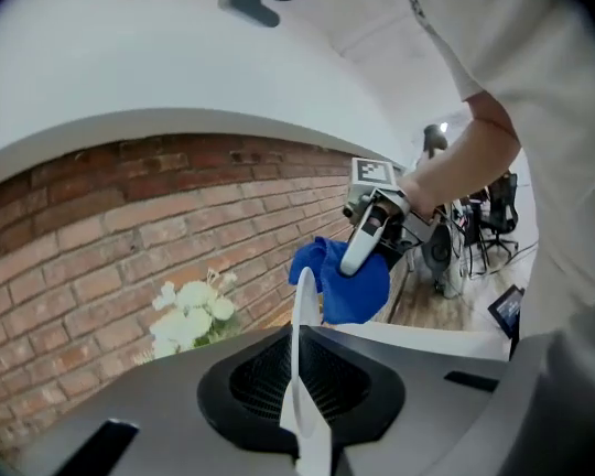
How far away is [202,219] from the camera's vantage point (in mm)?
390

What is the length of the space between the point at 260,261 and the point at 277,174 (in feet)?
1.06

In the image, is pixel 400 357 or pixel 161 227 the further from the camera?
pixel 161 227

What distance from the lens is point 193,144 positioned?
38.7cm

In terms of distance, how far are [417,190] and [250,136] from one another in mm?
540

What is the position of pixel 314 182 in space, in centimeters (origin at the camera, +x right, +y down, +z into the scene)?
(7.8, -25.4, 74.4)

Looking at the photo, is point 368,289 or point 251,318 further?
point 251,318

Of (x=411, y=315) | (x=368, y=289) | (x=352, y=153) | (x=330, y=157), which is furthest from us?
(x=411, y=315)

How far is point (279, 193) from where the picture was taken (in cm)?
58.7

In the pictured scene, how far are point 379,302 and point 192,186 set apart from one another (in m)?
0.47

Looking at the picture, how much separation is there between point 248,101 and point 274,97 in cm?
12.4

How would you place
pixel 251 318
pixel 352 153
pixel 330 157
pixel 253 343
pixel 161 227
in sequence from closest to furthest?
pixel 253 343 → pixel 161 227 → pixel 251 318 → pixel 330 157 → pixel 352 153

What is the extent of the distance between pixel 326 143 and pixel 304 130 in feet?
0.77

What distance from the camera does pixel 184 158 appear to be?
0.37m

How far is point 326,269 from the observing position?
0.664ft

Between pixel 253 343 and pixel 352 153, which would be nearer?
pixel 253 343

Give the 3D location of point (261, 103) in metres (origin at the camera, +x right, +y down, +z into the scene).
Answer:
(-0.099, -0.384, 0.398)

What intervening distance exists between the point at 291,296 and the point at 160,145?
0.60 meters

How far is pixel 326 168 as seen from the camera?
840mm

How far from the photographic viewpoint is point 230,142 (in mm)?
471

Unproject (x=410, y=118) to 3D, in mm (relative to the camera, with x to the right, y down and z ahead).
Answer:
(2120, -2265, 2445)

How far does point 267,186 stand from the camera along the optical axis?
0.55 metres

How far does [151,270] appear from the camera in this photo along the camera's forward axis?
292 mm
